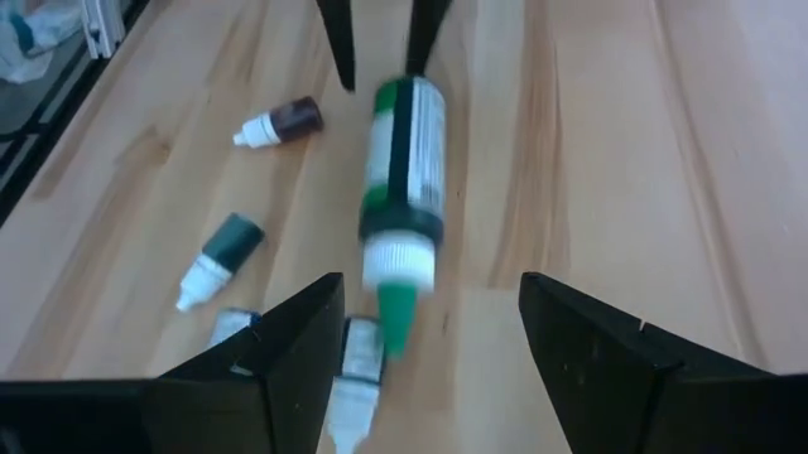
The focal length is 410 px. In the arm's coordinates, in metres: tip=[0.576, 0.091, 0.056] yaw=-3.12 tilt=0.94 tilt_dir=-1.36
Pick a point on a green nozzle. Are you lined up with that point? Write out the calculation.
Green nozzle: at (397, 294)
Where the gripper would land if lowered straight down: (467, 350)
Error right in the picture ≈ -0.019 m
Error up in the picture ≈ 0.011 m
Picture right, in the arm's axes = (cos(yaw), sin(yaw)) = (cos(-3.12), sin(-3.12)) = (-1.000, -0.022)
Picture up, in the arm's axes = (-sin(yaw), cos(yaw)) = (0.022, -1.000)
Move = error right × picture right + error up × picture up = -0.019 × (-1.000, -0.022) + 0.011 × (0.022, -1.000) = (0.019, -0.011) m
Target = tip + move = (0.576, 0.091) + (0.019, -0.011) = (0.595, 0.080) m
Distance to move = √(0.019² + (-0.011)²) = 0.022 m
Lined up (within 0.02 m)? 0.022 ≥ 0.02, so no
